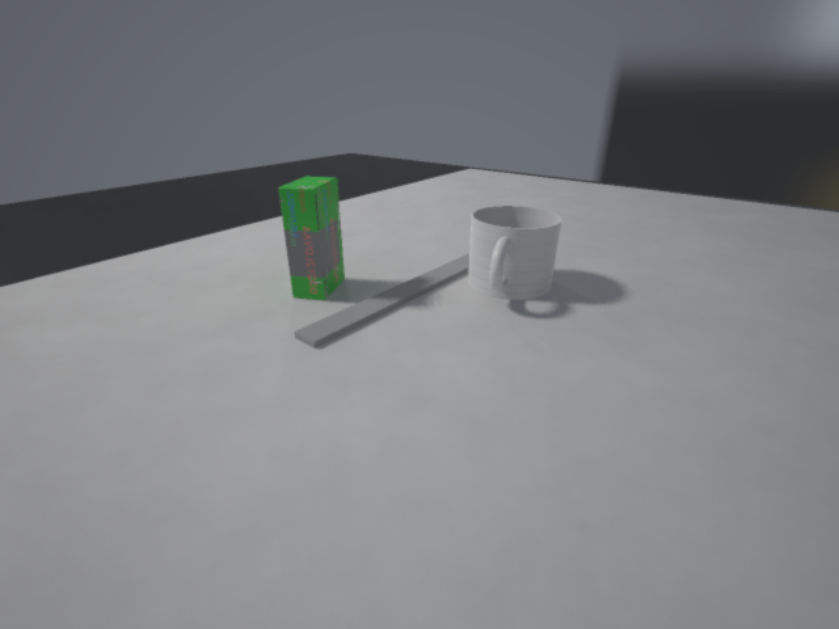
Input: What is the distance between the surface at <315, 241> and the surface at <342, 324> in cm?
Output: 7.4 cm
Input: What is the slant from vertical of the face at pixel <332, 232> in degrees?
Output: 0 deg
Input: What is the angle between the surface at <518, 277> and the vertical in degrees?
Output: 1 deg
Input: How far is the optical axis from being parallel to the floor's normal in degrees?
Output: 63 deg
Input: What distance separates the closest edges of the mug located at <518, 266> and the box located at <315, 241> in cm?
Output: 11.4 cm
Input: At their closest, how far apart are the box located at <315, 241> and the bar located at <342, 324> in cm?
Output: 3.2 cm
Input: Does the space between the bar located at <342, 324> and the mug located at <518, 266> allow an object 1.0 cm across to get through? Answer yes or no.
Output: No
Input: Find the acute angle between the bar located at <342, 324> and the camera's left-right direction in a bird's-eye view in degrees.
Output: 50 deg
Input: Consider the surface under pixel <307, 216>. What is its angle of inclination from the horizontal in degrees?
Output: 90 deg
